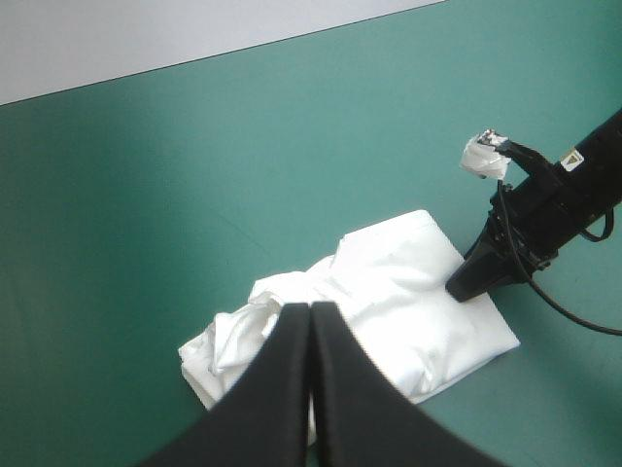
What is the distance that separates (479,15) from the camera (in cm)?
68.7

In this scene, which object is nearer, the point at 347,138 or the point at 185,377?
the point at 185,377

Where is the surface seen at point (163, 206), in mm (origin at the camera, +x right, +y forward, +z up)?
(-153, 516, 3)

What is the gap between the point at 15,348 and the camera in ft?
1.438

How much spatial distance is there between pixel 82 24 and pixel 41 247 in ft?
1.101

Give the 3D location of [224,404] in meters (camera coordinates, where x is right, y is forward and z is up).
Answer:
(-0.013, 0.074, -0.030)

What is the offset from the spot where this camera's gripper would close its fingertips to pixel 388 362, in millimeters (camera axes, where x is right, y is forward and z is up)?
(72, 315, -107)

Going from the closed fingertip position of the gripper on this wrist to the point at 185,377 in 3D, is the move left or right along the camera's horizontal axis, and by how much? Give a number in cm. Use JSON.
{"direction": "left", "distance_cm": 10.9}

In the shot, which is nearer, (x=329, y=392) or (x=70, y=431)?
(x=329, y=392)

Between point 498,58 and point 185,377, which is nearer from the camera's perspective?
point 185,377

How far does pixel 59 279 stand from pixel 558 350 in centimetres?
47.7

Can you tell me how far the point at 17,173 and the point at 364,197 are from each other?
38.3 centimetres

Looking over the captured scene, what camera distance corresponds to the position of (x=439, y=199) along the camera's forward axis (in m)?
0.528

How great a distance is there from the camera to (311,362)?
0.317 feet

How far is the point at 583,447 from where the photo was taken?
0.406m

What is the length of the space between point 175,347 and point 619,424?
394 mm

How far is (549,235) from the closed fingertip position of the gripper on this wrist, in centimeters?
33.1

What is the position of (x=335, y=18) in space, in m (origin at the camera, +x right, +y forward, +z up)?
(0.040, 0.677, 0.267)

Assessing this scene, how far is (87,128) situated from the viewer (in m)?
0.568

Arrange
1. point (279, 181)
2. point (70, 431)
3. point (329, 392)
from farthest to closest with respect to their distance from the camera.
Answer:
point (279, 181) > point (70, 431) > point (329, 392)

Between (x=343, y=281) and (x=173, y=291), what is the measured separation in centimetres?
16.6

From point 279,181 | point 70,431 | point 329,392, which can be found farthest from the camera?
point 279,181

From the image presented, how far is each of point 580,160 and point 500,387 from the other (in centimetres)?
20.8

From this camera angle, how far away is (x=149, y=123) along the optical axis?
0.574 meters

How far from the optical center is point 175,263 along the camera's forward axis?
48.4 centimetres

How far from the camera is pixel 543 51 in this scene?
0.653m

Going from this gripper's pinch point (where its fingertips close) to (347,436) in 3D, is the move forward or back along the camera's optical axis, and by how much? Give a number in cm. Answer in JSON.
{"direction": "back", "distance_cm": 5.6}
